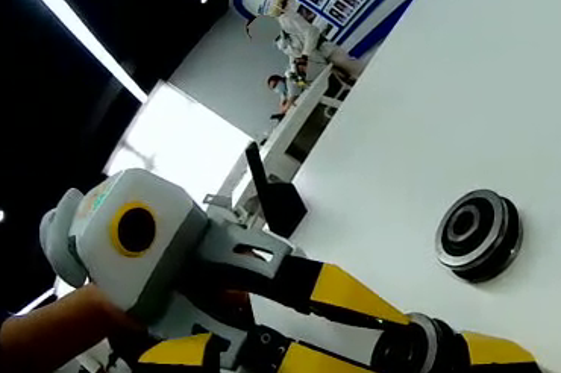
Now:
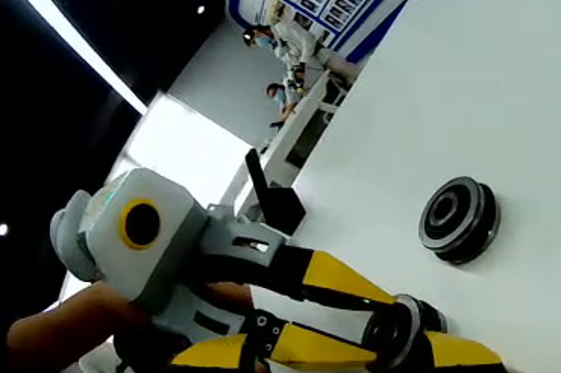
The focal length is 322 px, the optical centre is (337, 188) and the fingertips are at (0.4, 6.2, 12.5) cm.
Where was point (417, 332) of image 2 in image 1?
[436, 354]
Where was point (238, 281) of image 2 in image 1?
[238, 290]
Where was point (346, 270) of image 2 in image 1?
[357, 286]
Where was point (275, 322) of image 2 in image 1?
[280, 340]
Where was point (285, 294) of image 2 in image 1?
[289, 307]
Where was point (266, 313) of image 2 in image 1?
[269, 329]
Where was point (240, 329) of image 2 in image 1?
[239, 344]
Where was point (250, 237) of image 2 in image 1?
[253, 244]
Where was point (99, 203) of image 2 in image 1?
[90, 206]
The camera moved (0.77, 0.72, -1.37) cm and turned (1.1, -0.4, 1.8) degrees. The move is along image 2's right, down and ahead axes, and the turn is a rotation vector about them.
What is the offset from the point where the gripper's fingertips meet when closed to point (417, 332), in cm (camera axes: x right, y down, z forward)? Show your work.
Match in image 1: (436, 354)
Lens distortion: too large to triangulate
Depth by eye ≈ 12.3 cm
Right of the camera ≈ 3.4 cm
Down from the camera ≈ 6.1 cm
Offset = (right, down, depth) - fingertips = (3.4, 6.1, 12.3) - (0.4, 6.2, 12.5) = (3.0, -0.1, -0.2) cm
Between the fingers? maybe
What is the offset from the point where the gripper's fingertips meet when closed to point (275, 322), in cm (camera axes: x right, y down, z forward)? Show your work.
Match in image 1: (280, 340)
Lens distortion: too large to triangulate
Depth by eye ≈ 14.4 cm
Right of the camera ≈ -3.0 cm
Down from the camera ≈ 6.5 cm
Offset = (right, down, depth) - fingertips = (-3.0, 6.5, 14.4) - (0.4, 6.2, 12.5) = (-3.4, 0.3, 1.9) cm
Between the fingers? no
